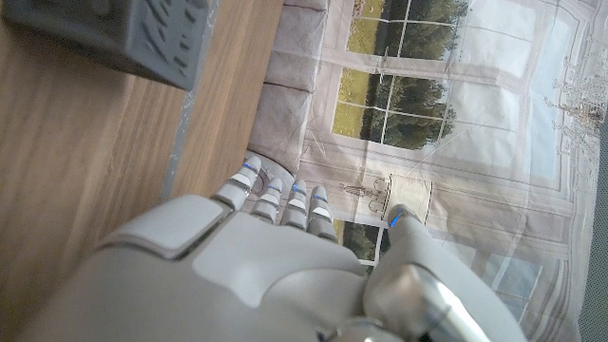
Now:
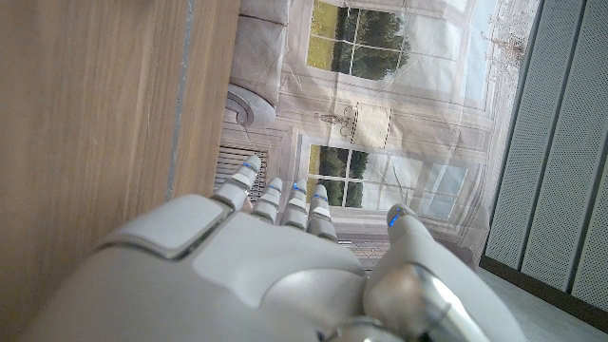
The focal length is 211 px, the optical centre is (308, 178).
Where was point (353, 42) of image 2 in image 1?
[386, 109]
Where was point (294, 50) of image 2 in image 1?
[319, 117]
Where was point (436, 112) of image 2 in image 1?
[492, 190]
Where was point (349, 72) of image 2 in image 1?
[380, 140]
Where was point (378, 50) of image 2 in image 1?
[415, 118]
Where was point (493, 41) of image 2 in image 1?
[562, 108]
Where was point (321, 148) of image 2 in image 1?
[345, 224]
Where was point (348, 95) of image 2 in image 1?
[379, 166]
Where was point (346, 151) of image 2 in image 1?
[375, 229]
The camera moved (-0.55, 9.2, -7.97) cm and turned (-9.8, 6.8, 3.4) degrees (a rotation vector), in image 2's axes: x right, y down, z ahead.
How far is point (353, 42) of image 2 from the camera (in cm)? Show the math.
In image 1: (386, 109)
Lens distortion: small, but non-square pixels can throw off triangulation
Estimated depth: about 57.8 cm
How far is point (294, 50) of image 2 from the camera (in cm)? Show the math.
In image 1: (319, 117)
Lens distortion: small, but non-square pixels can throw off triangulation
Estimated depth: about 56.1 cm
